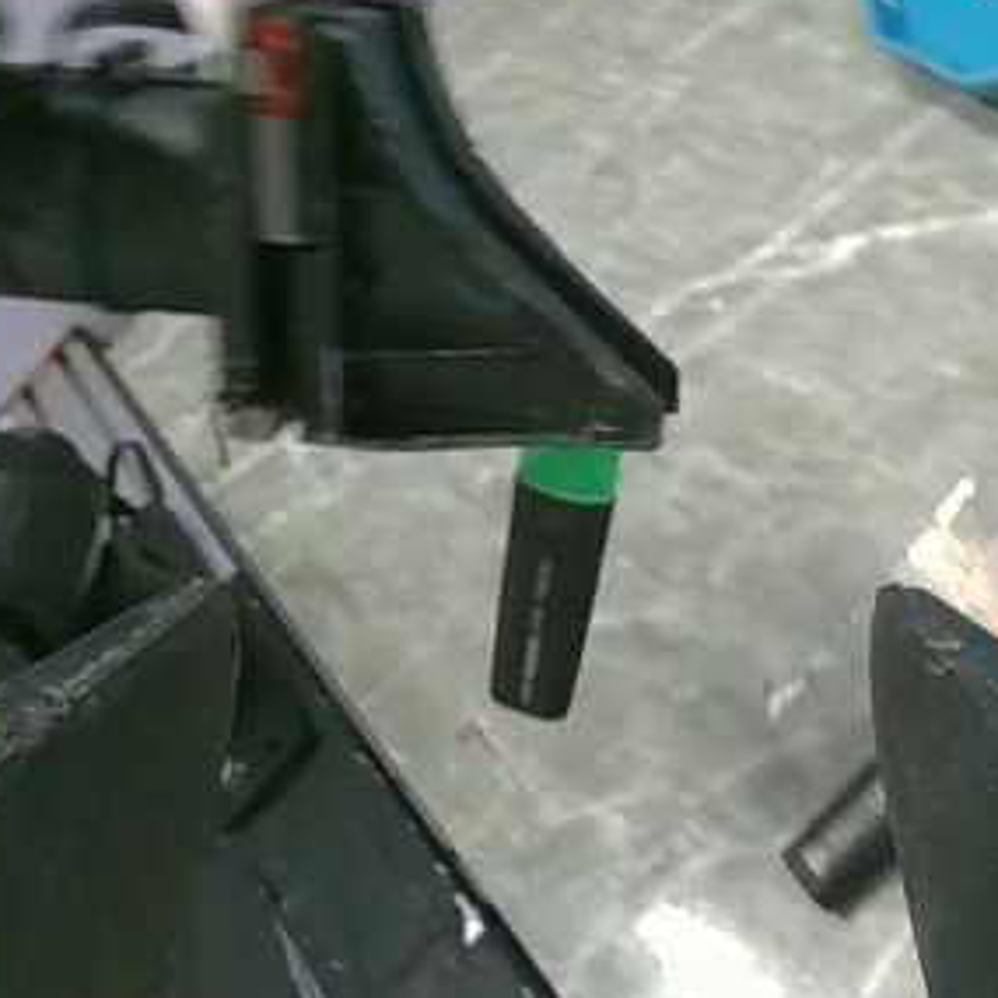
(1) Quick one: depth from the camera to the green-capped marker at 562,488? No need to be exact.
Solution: 358 millimeters
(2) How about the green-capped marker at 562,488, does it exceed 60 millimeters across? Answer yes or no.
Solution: no
